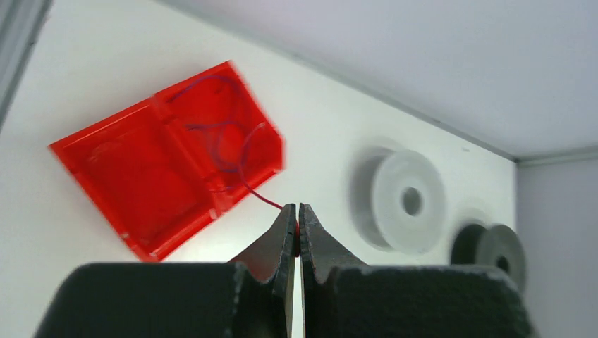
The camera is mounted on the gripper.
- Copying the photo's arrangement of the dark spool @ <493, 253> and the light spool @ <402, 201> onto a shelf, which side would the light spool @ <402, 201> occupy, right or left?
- left
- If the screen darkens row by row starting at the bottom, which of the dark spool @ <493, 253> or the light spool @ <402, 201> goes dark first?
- the dark spool
